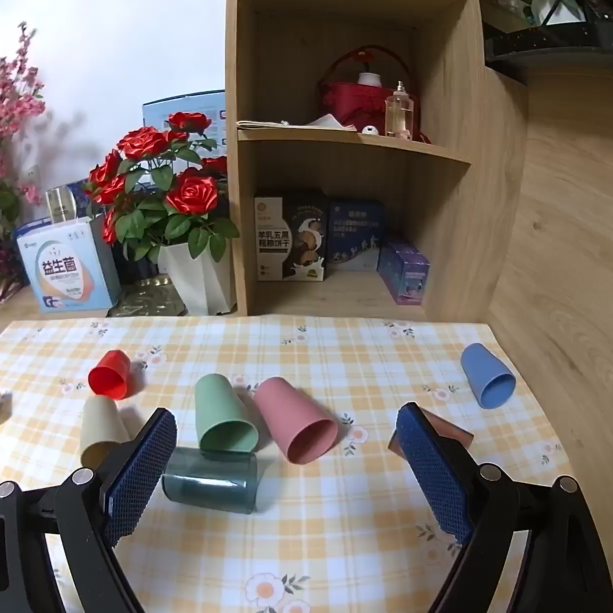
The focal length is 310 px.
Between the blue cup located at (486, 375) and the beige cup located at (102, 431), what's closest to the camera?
That would be the beige cup.
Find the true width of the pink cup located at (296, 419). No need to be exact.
My estimate is 7 cm.
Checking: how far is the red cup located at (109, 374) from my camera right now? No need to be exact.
Approximately 44 cm.
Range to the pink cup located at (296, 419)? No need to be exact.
About 33 cm.
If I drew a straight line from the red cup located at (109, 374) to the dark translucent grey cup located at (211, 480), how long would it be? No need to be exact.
It's about 28 cm.
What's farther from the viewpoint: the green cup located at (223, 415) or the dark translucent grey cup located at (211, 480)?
The farther one is the green cup.
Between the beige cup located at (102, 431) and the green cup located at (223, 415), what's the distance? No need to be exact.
Somewhere around 15 cm.
